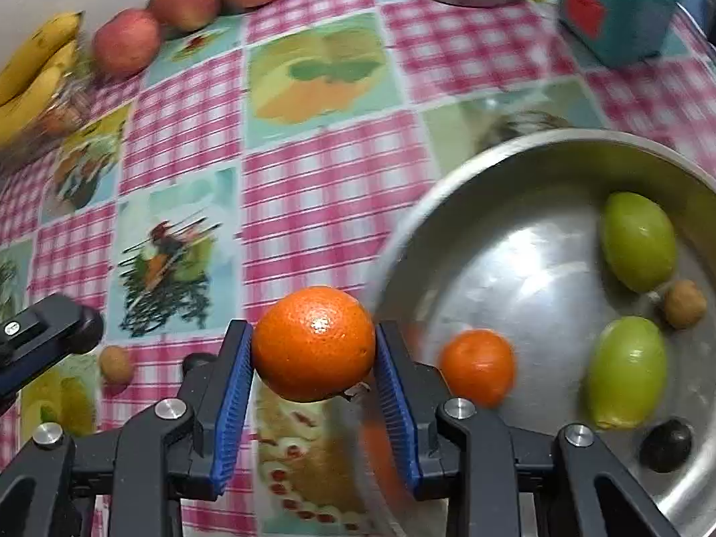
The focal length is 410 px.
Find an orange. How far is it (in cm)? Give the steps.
Location: (312, 345)
Opposite edges: (258, 373), (367, 315)
Size in the image = sqrt((367 - 258)^2 + (373 - 315)^2) = 123 px
True size ≈ 3.4 cm
Depth = focal length * true size / size in the image = 410 * 3.4 / 123 = 11.3 cm
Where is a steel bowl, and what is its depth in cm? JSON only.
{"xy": [498, 248], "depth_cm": 20.0}
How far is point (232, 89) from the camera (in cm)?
32.2
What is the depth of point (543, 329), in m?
0.177
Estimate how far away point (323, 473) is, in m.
0.186
